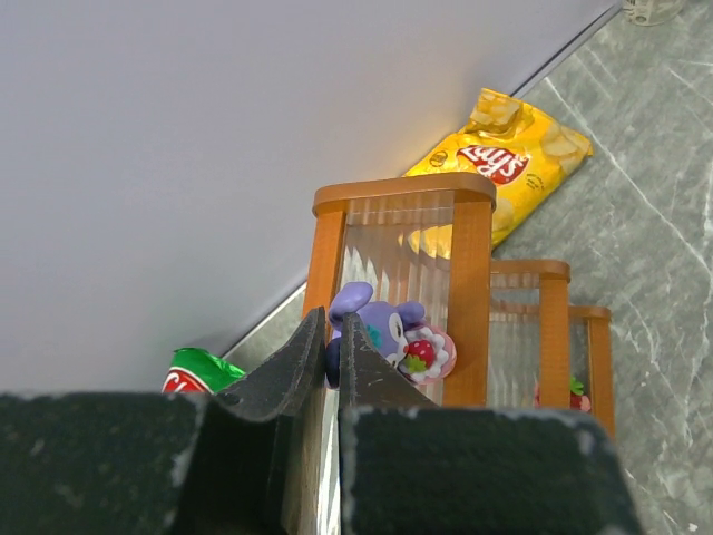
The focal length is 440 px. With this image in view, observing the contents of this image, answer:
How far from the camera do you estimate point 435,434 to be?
3.2 centimetres

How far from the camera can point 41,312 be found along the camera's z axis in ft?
1.33

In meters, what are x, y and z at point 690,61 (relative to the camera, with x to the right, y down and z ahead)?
(0.392, -0.244, 0.506)

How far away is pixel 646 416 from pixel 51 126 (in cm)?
55.9

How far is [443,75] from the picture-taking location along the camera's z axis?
1.625 ft

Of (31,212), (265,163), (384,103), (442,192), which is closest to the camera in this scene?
(442,192)

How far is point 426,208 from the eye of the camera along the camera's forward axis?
24.5 cm

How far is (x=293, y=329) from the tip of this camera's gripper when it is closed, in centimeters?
45.8

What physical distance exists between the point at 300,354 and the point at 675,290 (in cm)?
47.4

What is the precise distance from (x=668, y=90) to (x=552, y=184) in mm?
178

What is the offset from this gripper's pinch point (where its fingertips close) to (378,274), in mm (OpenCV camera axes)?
(20, -15, 109)

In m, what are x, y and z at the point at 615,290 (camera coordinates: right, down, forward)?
(0.276, 0.021, 0.458)

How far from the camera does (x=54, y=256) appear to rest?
37.5cm

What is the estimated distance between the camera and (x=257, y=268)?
0.55 m

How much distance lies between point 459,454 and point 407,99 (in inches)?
19.90

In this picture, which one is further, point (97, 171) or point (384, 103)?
point (384, 103)

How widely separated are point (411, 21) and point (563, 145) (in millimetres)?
224

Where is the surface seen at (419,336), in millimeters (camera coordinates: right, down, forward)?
(28, 29, 192)

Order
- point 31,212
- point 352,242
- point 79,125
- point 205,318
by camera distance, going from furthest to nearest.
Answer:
1. point 205,318
2. point 31,212
3. point 79,125
4. point 352,242

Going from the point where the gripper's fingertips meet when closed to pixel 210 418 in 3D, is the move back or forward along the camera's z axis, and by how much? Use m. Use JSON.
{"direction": "back", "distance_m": 0.114}

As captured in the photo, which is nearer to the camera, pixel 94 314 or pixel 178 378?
pixel 94 314

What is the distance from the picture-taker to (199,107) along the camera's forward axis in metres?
0.36

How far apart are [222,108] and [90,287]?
216mm

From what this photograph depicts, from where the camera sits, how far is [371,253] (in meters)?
0.26

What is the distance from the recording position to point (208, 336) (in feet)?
1.92

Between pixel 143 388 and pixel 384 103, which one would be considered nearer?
pixel 384 103

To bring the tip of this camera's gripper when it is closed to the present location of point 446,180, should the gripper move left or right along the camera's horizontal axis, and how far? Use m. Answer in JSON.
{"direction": "right", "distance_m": 0.053}
